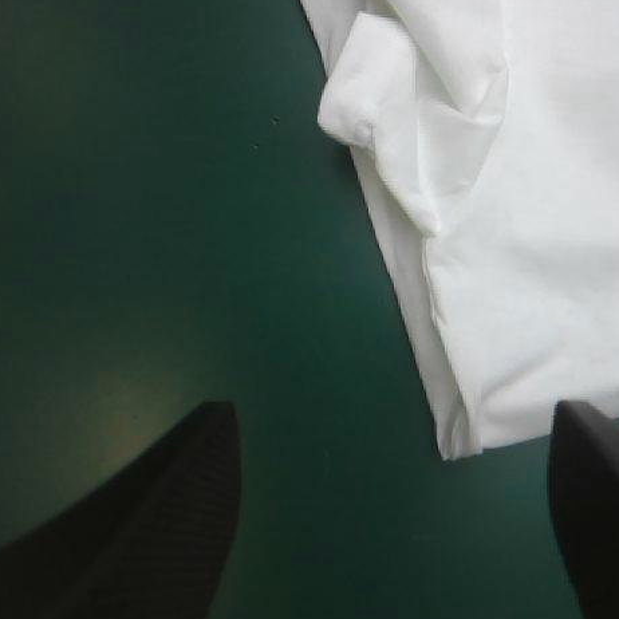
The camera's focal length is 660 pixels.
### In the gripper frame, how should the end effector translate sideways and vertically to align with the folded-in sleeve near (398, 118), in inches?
right by 0.1 inches; up by 1.5 inches

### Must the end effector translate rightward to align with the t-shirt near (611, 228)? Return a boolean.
true

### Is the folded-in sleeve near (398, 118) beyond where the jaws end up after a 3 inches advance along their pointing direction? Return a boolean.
true

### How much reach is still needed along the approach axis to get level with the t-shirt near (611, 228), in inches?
6.7 inches

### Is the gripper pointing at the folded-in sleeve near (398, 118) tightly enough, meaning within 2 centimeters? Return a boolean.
false

